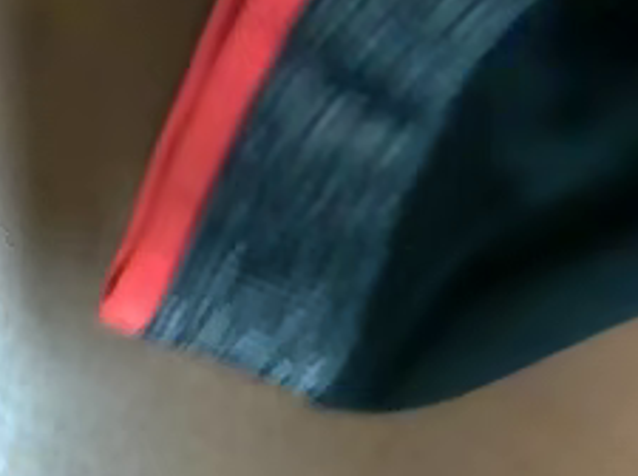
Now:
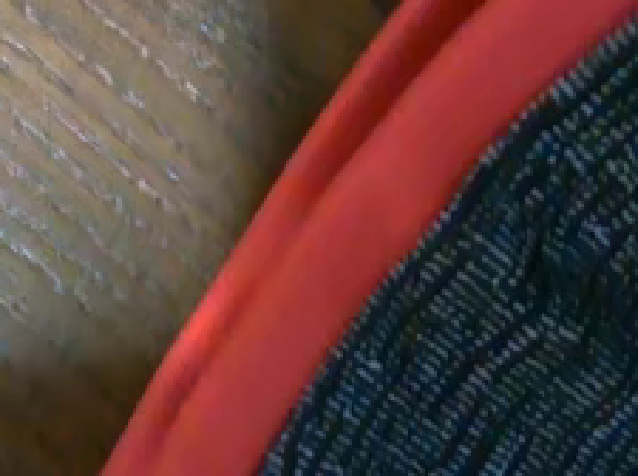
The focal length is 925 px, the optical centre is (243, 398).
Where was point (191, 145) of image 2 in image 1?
[155, 9]
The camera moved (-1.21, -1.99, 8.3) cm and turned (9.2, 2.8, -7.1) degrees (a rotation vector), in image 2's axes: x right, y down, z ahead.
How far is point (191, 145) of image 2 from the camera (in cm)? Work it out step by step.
Same point in image 1: (155, 9)
Lens distortion: small
Corrected for the turn = (155, 9) rotated by (-9.2, -2.8, 7.1) degrees = (153, 162)
Parallax in x = 153 - 191 = -38 px
Pixels from centre = 153 - 243 = -90 px
Depth = (focal length * move right - pixels from centre * move ahead) / parallax = (925 * (-1.21) - (-90) * 8.3) / (-38) = (-1119.25 - (-747)) / (-38) = -372.25 / (-38) = 9.8 cm
